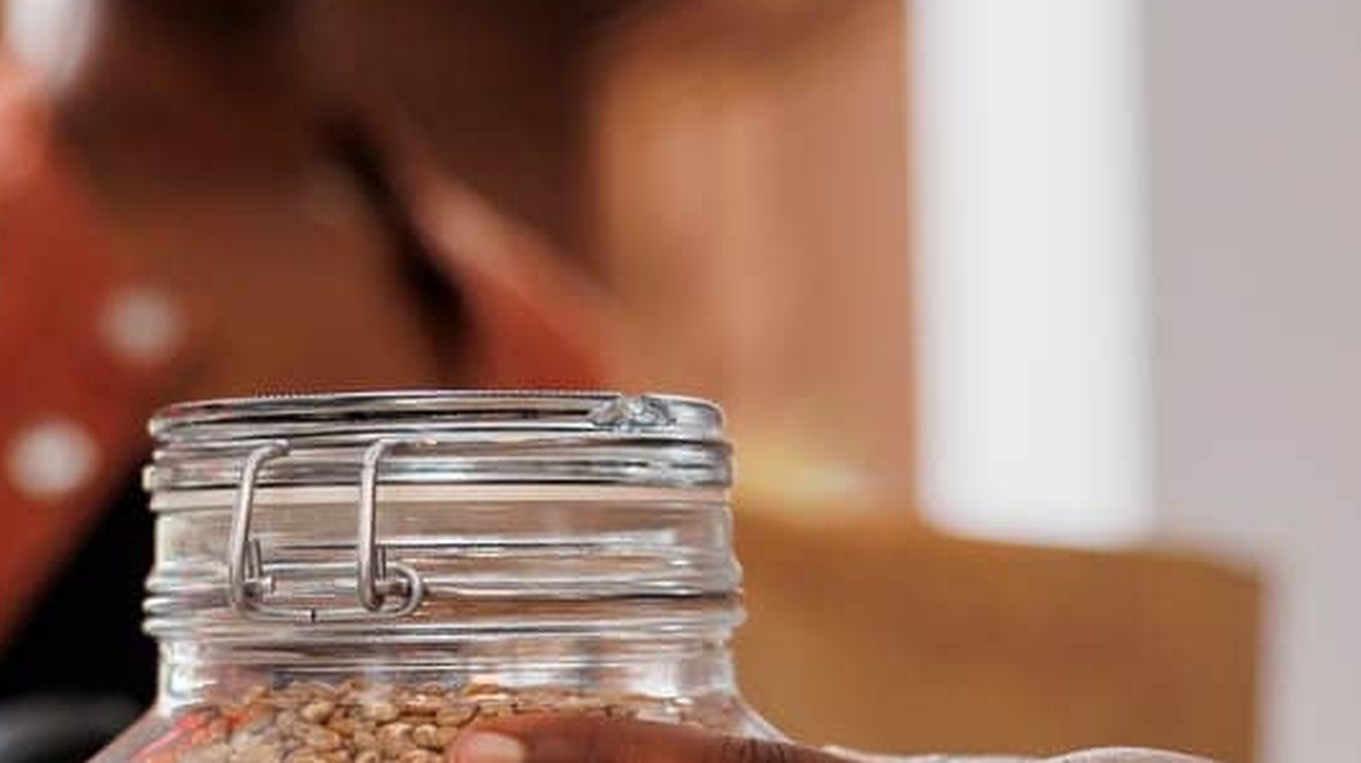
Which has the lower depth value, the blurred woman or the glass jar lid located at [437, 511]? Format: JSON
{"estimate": "glass jar lid"}
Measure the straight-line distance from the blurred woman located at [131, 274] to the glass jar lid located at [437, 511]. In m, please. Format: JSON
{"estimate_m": 0.81}
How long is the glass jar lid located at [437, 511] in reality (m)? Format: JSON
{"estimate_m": 0.09}
